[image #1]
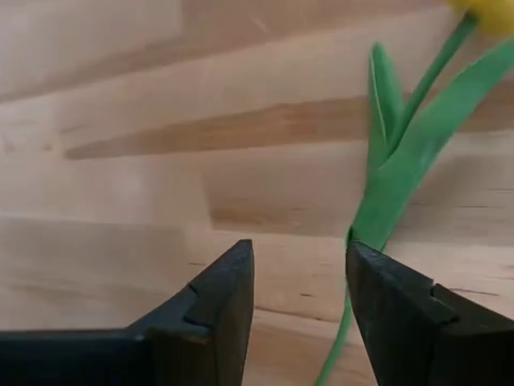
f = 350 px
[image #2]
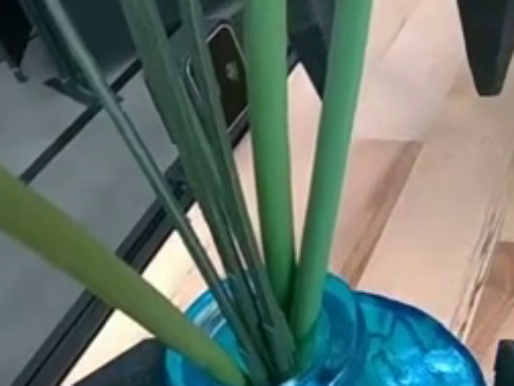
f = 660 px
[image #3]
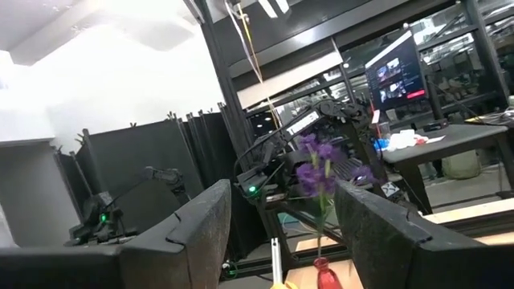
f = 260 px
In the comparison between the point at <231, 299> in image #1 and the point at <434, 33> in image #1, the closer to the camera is the point at <231, 299> in image #1.
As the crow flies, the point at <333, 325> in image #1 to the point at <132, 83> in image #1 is 17.0 cm.
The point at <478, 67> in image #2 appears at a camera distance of 28.9 cm.
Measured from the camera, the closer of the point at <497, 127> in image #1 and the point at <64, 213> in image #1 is the point at <497, 127> in image #1.
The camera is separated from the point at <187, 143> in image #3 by 277.0 cm.
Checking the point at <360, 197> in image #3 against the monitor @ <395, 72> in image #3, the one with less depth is the point at <360, 197> in image #3.
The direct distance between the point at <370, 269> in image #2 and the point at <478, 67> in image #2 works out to 10.7 cm.
